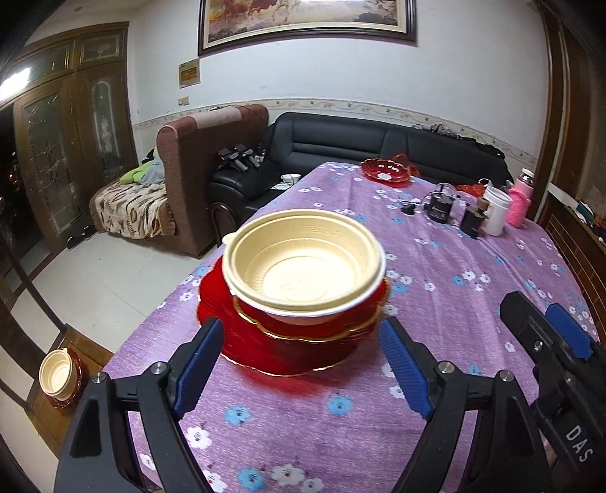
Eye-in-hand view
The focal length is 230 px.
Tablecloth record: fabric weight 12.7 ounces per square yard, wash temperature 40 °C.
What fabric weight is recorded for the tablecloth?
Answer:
The tablecloth's recorded fabric weight is 12.7 ounces per square yard.
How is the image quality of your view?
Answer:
Bright and mostly clear, with wide-angle distortion.
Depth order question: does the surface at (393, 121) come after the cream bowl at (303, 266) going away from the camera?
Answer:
yes
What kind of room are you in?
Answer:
It looks like a living room in a home.
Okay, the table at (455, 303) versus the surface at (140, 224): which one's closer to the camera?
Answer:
the table at (455, 303)
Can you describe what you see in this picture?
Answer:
My gripper's dark jaws with blue pads are open in front of a stack of cream and red dishes on a cloth-covered table, with sofas, a framed picture and wooden doors in the room behind.
